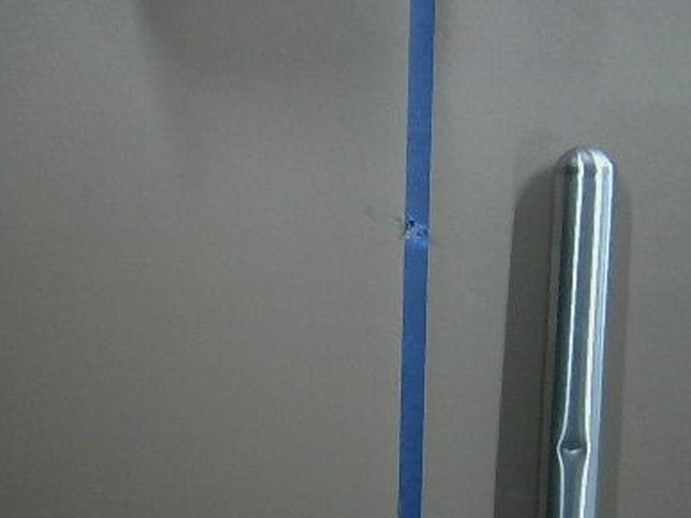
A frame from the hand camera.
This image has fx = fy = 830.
Q1. How much distance lies between pixel (x=292, y=291) and the steel masher @ (x=575, y=414), point to point? Use a full sentence.
A1. Going straight from pixel (x=292, y=291) to the steel masher @ (x=575, y=414) covers 5 in.

Q2. Let me know the depth of the steel masher @ (x=575, y=414). Use a full sentence.
A2. The distance between the lens and the steel masher @ (x=575, y=414) is 13 in.

Q3. How much is the distance from pixel (x=271, y=205) to pixel (x=333, y=42)? Use a full sentence.
A3. The Euclidean distance from pixel (x=271, y=205) to pixel (x=333, y=42) measures 3 in.

Q4. What's the as-the-crow-flies distance from pixel (x=647, y=178) to pixel (x=276, y=194)? Use a full sentence.
A4. The distance of pixel (x=647, y=178) from pixel (x=276, y=194) is about 6 in.

Q5. From this vantage point, how far off is pixel (x=647, y=178)? Use a full sentence.
A5. From the viewpoint of this photo, pixel (x=647, y=178) is 14 in away.

